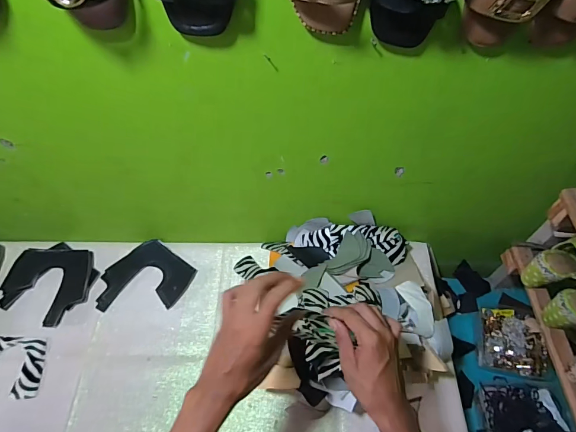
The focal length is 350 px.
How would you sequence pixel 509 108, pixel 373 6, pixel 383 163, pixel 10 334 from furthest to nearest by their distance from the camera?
1. pixel 10 334
2. pixel 383 163
3. pixel 509 108
4. pixel 373 6

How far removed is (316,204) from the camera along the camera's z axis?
79.9cm

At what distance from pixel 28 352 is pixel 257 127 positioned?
2.227 ft

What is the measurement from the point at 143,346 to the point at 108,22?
2.045 ft

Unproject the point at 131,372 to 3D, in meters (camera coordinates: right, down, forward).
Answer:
(-0.321, 0.323, 0.757)

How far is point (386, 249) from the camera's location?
31.54 inches

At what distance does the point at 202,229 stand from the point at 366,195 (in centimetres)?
41.6

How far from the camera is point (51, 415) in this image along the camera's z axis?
0.719 m

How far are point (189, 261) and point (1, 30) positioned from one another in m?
0.553

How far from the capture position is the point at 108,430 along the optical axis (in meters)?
0.698

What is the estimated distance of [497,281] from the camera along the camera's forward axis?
96.2 centimetres

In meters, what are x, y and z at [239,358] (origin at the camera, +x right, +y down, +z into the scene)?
(-0.050, 0.149, 0.376)

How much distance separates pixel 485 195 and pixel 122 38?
31.26 inches

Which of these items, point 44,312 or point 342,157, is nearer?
point 342,157

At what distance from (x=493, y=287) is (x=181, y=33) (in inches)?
38.61

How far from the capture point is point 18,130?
639mm

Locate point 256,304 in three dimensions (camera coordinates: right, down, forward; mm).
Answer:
(-32, 95, 382)

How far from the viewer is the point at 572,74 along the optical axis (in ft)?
1.647

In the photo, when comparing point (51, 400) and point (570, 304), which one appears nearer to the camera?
point (570, 304)

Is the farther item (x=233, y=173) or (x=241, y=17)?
(x=233, y=173)

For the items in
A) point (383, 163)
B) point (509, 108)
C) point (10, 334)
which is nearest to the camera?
point (509, 108)

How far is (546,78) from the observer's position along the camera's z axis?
20.32 inches

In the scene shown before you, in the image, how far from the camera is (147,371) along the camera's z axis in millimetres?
758
